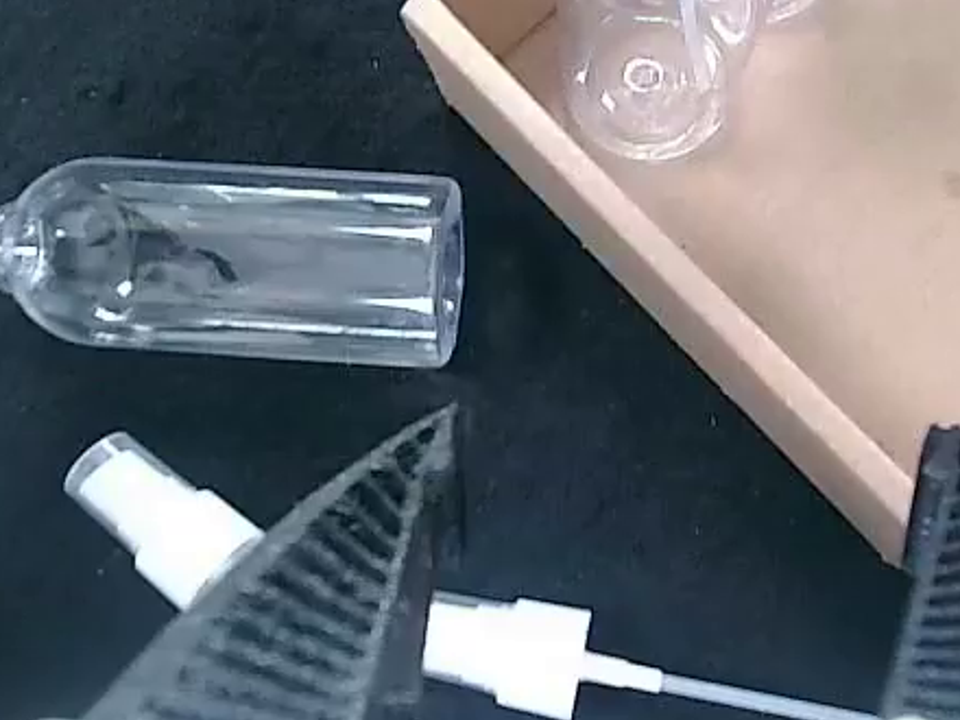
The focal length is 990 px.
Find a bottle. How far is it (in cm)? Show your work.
Pixel: (306, 265)
Endpoints: (193, 353), (206, 164)
Size in pixels = sqrt((206 - 193)**2 + (353 - 164)**2) = 189 px
Actual size ~ 4.2 cm
Depth = focal length * actual size / size in pixels = 990 * 4.2 / 189 = 22.0 cm
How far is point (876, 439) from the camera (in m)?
0.23
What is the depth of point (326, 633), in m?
0.09
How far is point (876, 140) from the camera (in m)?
0.24
